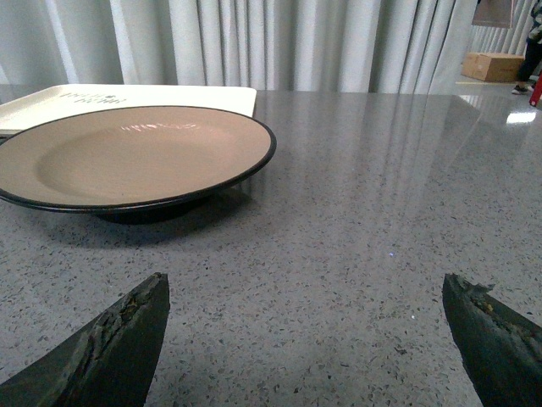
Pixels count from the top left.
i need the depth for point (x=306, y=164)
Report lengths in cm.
36.7 cm.
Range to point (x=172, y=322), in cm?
17.9 cm.
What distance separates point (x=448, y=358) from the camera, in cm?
16.4 cm.
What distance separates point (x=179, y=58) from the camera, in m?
0.668 m.
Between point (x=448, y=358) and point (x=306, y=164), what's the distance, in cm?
24.1 cm.
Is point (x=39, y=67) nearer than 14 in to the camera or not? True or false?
False.
